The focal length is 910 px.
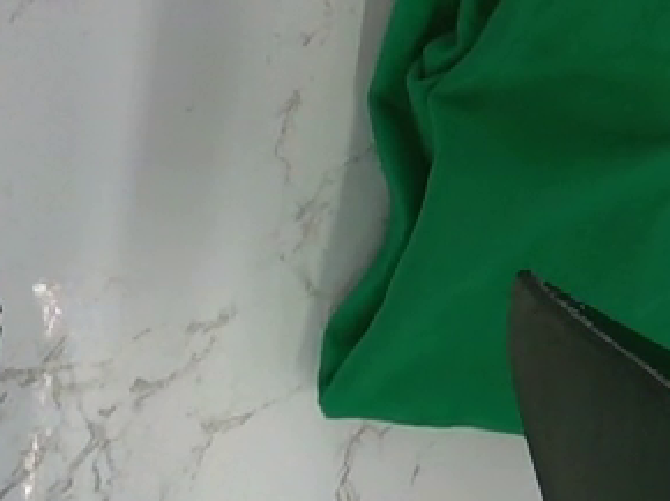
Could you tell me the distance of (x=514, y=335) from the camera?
0.152m

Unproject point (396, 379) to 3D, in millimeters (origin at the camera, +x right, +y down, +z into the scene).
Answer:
(18, 38, 278)

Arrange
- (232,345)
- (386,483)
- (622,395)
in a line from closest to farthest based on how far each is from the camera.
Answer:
(622,395) < (232,345) < (386,483)

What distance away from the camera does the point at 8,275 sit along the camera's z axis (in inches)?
10.16

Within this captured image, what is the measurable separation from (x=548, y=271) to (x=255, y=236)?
8.9 centimetres

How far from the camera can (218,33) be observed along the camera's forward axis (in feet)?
0.878

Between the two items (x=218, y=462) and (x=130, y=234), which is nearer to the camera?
(x=130, y=234)

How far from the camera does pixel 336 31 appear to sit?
0.281 metres

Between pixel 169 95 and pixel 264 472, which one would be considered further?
pixel 264 472

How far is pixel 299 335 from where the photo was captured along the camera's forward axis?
0.971 ft

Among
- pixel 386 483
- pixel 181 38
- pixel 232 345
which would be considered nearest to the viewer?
pixel 181 38

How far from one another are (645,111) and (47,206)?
7.06 inches

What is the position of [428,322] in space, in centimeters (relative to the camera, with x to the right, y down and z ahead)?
(2.7, 2.0, 26.6)

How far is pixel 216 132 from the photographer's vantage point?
273 millimetres

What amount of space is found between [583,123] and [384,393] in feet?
0.325

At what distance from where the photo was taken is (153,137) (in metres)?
0.266

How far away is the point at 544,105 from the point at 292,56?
0.077 metres

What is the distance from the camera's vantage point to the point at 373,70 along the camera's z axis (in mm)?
288

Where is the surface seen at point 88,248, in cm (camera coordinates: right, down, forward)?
(-7.3, -0.1, 26.5)

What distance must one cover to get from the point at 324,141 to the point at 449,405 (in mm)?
91

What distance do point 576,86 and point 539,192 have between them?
0.114 ft

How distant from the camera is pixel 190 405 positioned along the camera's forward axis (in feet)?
0.940

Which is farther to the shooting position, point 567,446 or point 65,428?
point 65,428
